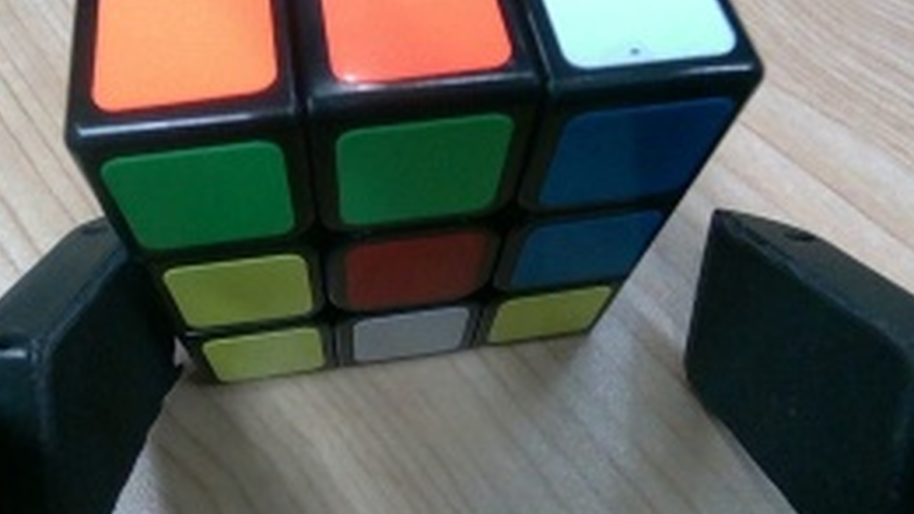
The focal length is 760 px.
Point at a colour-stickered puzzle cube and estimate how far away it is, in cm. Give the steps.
Location: (414, 75)
Edge pixels: (71, 92), (751, 92)
Size in the image = 751 - 71 = 680 px
Physical size ~ 4.9 cm
Depth = focal length * physical size / size in the image = 760 * 4.9 / 680 = 5.5 cm
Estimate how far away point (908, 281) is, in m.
0.111
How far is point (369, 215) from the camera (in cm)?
6.4
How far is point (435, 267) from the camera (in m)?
0.073
